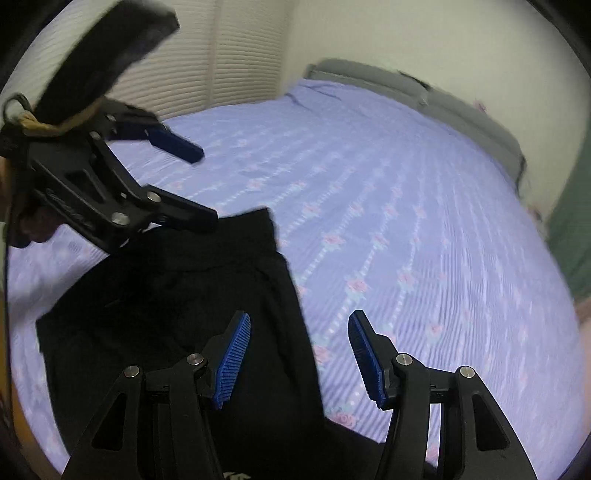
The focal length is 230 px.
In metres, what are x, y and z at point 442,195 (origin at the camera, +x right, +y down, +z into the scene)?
(0.350, -0.145, 0.457)

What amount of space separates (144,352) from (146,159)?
429 millimetres

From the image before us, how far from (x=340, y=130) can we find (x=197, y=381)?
0.783m

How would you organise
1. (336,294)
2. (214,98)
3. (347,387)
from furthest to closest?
(214,98) > (336,294) > (347,387)

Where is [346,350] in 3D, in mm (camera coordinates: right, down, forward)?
(45, 86, 190)

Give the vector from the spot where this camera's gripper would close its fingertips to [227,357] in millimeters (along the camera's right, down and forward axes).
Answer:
(-28, 3, -50)

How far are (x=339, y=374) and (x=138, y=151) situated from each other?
2.007 ft

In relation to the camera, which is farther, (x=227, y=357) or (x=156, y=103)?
(x=156, y=103)

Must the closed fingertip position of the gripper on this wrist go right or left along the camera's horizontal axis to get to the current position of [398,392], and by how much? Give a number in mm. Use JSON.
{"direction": "right", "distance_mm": 32}

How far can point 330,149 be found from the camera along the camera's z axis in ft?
1.670

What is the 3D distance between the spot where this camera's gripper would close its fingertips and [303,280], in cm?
10.8

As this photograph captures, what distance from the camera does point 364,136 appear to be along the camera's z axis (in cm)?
67.4

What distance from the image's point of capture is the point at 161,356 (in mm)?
148

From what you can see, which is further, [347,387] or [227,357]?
[347,387]

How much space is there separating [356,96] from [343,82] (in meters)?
0.374

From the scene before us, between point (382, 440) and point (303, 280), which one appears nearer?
point (382, 440)

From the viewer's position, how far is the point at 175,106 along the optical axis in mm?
1105

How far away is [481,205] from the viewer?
1.644 ft

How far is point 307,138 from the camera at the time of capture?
0.544 meters

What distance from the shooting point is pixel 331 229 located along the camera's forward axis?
11.66 inches

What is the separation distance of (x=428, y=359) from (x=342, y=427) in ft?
0.379

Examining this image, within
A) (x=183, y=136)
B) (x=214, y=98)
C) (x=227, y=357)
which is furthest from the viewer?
(x=214, y=98)

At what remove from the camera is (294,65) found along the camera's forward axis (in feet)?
5.367

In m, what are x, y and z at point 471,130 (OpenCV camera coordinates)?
(1.212, -0.872, 1.053)

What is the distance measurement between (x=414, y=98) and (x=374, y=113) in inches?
23.01

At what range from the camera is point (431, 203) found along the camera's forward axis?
16.10 inches

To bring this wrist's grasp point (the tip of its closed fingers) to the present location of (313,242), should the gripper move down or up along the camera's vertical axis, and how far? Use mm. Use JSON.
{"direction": "up", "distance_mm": 52}
